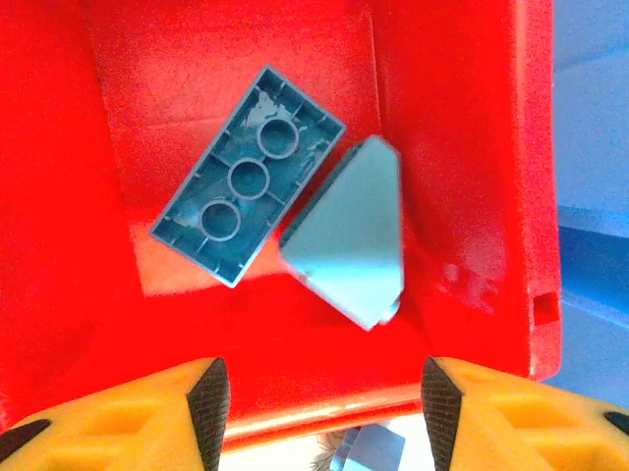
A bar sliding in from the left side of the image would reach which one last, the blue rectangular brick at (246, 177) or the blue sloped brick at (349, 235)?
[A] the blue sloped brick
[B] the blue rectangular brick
A

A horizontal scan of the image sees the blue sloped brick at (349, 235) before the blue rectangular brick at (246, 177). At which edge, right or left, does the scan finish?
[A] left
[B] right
A

